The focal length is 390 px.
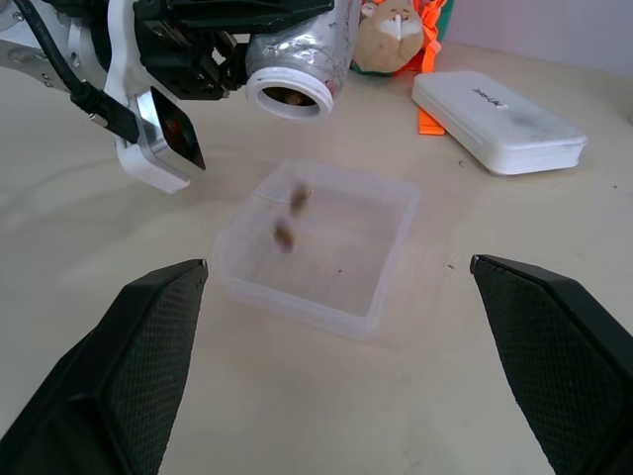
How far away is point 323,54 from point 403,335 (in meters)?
0.15

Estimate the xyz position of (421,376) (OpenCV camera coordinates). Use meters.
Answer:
(0.056, 0.070, 0.194)

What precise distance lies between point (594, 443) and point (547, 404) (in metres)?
0.01

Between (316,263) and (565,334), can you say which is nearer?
(565,334)

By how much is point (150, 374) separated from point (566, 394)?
0.237ft

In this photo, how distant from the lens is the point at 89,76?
19.6 cm

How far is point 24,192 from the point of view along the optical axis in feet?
1.05

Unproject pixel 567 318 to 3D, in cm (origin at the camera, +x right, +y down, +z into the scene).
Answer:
(4.4, 1.4, 6.6)

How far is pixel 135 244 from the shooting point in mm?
274

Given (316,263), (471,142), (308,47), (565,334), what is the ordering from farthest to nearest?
(471,142)
(316,263)
(308,47)
(565,334)

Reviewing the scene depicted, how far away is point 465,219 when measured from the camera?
0.30 metres

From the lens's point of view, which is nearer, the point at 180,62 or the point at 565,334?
the point at 565,334

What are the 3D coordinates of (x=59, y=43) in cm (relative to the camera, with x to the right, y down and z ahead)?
(-12.2, -9.5, 18.7)

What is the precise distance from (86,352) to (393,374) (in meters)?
0.16

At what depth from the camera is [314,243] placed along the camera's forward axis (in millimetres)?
278

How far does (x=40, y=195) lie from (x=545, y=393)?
0.37 metres

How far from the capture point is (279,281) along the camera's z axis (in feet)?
0.82

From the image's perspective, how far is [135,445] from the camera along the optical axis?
6.3cm

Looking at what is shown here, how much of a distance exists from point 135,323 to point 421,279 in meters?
0.21

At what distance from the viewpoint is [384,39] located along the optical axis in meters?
0.43

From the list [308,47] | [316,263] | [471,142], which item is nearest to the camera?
[308,47]

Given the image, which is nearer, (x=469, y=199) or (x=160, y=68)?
(x=160, y=68)

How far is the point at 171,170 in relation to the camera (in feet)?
0.68
